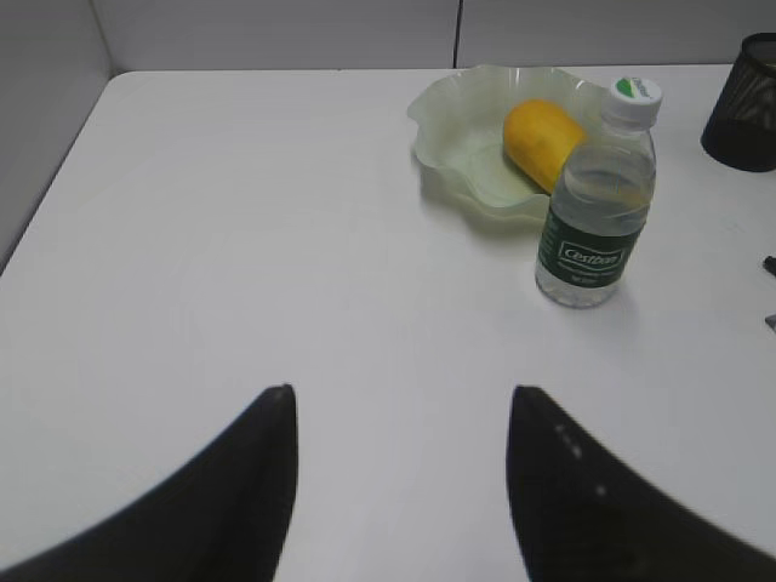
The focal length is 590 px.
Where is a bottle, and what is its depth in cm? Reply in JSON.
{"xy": [604, 187], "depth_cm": 37.7}
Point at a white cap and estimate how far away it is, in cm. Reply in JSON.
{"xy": [632, 102], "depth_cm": 34.0}
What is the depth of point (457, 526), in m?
0.343
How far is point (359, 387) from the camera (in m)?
0.404
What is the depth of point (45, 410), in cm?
39.1
